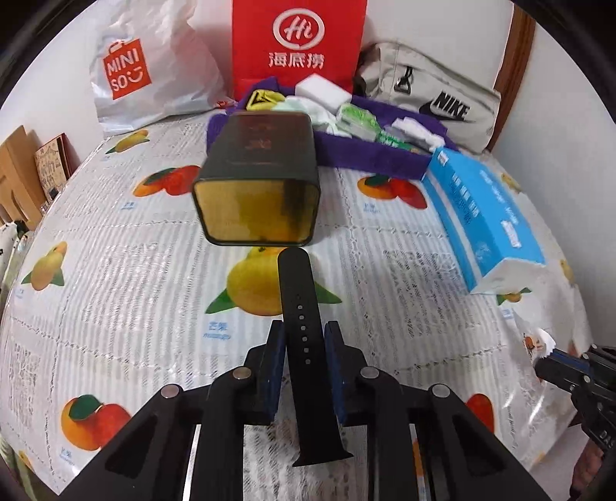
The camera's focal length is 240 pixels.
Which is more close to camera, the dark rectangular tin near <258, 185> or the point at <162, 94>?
the dark rectangular tin near <258, 185>

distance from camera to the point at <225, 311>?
14.4 cm

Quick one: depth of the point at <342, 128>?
24.8 cm

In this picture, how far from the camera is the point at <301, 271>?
14.6 cm

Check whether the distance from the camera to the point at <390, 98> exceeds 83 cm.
no

